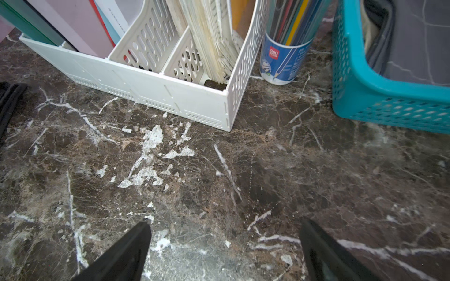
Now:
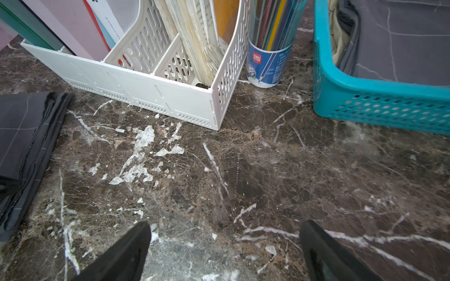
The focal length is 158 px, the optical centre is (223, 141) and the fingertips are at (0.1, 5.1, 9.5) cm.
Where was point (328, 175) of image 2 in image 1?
[348, 181]
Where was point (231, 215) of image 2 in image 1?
[245, 222]
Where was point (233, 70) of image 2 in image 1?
[246, 66]
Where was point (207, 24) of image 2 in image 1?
[221, 15]
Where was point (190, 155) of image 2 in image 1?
[200, 157]
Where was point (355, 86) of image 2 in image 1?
[390, 90]
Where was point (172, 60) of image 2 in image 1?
[182, 55]
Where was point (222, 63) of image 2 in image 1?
[237, 62]
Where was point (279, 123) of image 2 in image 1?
[295, 124]
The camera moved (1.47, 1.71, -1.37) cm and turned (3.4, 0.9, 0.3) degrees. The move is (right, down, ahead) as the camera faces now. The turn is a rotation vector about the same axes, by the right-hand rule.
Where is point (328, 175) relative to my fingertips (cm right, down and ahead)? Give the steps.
Same point in image 1: (348, 181)
Lens distortion: small
Corrected for the turn = (348, 181) rotated by (-3.4, -0.9, -0.3) degrees = (346, 190)
Shift in x = 346 - 328 = 18 px
Pixels from centre = 346 - 223 = 123 px
Depth = (focal length · move right - pixels from centre · move ahead) / shift = (158 · 1.47 - 123 · (-1.37)) / 18 = (232.26 - (-168.51)) / 18 = 400.77 / 18 = 22.3 cm
Right of the camera ≈ 15.0 cm
Down from the camera ≈ 4.5 cm
From the fingertips = (right, down, depth) - fingertips = (15.0, 4.5, 22.3) - (0.1, 5.1, 9.5) = (14.9, -0.6, 12.8) cm
Between the fingers? no
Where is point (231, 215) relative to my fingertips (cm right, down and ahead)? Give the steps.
Same point in image 1: (245, 222)
Lens distortion: small
Corrected for the turn = (245, 222) rotated by (-3.4, -0.9, -0.3) degrees = (244, 234)
Shift in y = 234 - 215 = 19 px
Pixels from centre = 234 - 141 = 93 px
Depth = (focal length · move down - pixels from centre · move ahead) / shift = (158 · 1.71 - 93 · (-1.37)) / 19 = (270.18 - (-127.41)) / 19 = 397.59 / 19 = 20.9 cm
Right of the camera ≈ 1.1 cm
Down from the camera ≈ 9.2 cm
From the fingertips = (right, down, depth) - fingertips = (1.1, 9.2, 20.9) - (0.1, 5.1, 9.5) = (1.0, 4.1, 11.4) cm
Between the fingers? no
